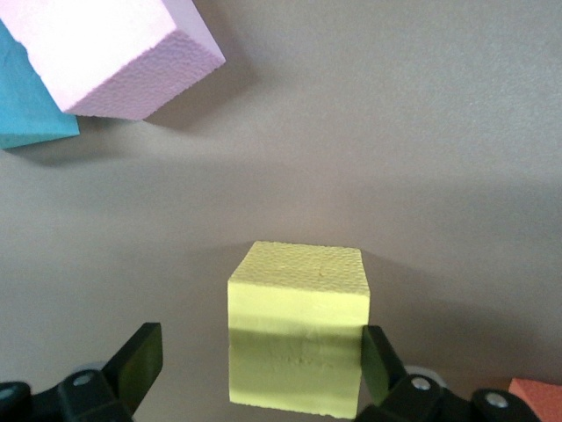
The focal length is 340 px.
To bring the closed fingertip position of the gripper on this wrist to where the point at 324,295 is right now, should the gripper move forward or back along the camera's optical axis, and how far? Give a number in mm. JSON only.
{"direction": "back", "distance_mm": 27}

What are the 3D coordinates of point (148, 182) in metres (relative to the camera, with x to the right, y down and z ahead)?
(-0.080, -0.019, 0.201)

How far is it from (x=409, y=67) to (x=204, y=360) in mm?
213

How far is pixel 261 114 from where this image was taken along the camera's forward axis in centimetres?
18.2

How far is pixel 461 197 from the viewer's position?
0.582ft

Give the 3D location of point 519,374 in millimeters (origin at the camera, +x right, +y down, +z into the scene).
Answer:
(136, 92, 195)

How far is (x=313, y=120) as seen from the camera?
7.06 inches

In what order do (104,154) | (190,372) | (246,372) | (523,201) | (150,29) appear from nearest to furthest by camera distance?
1. (150,29)
2. (246,372)
3. (523,201)
4. (104,154)
5. (190,372)

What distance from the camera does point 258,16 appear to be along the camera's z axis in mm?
171

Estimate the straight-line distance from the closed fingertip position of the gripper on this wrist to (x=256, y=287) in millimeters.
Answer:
40

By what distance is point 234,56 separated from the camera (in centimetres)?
17.7

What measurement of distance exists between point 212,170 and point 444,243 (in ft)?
0.441

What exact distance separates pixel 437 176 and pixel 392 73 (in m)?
0.057

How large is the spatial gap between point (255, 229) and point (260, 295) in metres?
0.063

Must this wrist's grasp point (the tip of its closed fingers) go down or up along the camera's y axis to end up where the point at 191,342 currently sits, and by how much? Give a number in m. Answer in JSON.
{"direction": "down", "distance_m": 0.022}

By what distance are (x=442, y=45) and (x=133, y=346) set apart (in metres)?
0.190

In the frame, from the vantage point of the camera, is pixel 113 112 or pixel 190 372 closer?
pixel 113 112

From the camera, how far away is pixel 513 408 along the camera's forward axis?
92 millimetres

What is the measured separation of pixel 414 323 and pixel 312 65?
0.154 metres

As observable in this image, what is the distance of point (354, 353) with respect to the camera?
14.1cm

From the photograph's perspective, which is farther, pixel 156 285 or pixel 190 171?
pixel 156 285

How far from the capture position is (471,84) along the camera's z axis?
0.164 meters

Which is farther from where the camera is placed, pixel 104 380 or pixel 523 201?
pixel 523 201

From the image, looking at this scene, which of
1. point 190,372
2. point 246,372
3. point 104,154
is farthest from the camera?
point 190,372

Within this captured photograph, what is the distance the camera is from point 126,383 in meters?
0.118

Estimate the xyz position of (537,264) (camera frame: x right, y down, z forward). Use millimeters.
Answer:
(135, 26, 180)

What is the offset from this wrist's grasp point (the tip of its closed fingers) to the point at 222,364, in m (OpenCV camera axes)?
(-0.030, 0.037, 0.060)
